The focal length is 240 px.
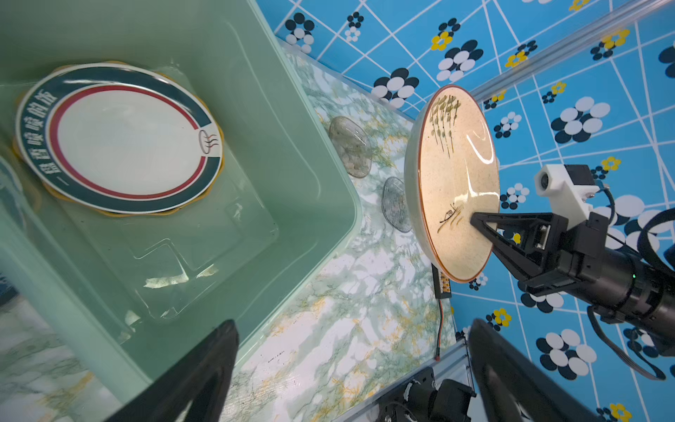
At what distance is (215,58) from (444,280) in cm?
78.4

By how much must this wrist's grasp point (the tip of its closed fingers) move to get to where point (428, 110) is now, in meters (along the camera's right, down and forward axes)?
(0.068, -0.120, 0.106)

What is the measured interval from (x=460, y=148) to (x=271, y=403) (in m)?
0.438

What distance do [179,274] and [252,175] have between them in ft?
0.558

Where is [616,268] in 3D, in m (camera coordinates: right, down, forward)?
(0.247, 0.062, 0.217)

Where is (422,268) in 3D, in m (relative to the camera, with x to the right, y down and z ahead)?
(0.226, 0.200, 0.726)

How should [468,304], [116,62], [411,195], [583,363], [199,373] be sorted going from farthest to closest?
[468,304]
[583,363]
[116,62]
[411,195]
[199,373]

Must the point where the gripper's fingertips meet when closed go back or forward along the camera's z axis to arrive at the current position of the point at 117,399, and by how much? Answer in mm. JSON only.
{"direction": "forward", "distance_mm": 43}

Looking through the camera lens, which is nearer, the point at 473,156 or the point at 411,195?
the point at 411,195

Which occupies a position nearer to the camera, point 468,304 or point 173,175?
point 173,175

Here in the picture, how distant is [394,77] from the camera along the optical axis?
728 mm

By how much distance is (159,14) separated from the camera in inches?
11.21

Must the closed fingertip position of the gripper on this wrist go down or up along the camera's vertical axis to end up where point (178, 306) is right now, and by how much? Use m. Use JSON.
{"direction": "down", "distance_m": 0.084}

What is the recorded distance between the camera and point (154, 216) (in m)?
0.318

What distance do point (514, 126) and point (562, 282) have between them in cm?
66.0

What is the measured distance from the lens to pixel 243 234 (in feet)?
1.281

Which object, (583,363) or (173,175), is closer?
(173,175)

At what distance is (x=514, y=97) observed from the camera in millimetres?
742

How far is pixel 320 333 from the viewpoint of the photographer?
445 mm

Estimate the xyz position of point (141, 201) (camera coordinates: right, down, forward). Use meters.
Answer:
(-0.251, 0.003, 0.284)

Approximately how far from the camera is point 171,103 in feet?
1.060

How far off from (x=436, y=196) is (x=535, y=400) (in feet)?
0.664

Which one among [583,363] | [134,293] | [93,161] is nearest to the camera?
[93,161]

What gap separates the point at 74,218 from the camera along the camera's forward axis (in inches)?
10.54

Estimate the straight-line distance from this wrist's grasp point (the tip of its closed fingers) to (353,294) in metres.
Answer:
0.451

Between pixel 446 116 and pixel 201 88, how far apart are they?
0.360m

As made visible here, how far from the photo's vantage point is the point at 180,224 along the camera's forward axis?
33.6cm
